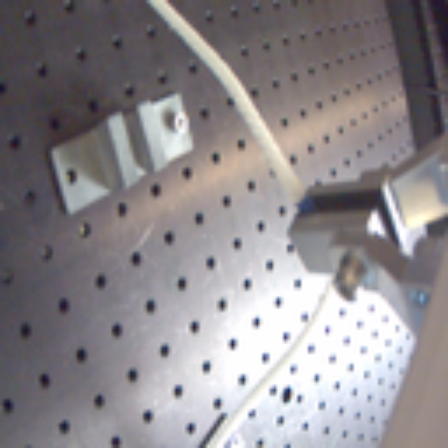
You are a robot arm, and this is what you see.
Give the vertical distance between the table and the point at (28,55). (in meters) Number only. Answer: 0.000
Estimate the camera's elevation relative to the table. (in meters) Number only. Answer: 0.208
